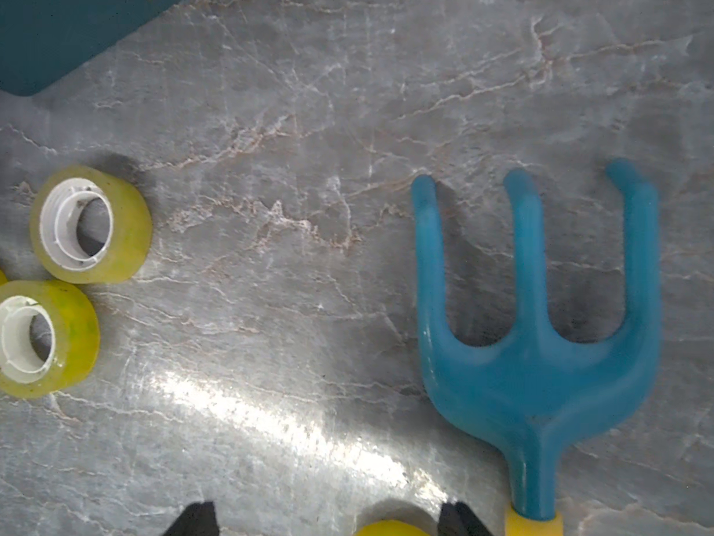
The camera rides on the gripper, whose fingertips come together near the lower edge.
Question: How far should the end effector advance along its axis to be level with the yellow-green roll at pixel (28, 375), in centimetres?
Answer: 8 cm

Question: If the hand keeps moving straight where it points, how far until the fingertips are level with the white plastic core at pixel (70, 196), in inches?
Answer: 4 in

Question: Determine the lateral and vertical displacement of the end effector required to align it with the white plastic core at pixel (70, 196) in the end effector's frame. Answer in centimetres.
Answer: Left: 11 cm, up: 5 cm

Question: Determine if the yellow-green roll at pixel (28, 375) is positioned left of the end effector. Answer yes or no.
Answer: Yes

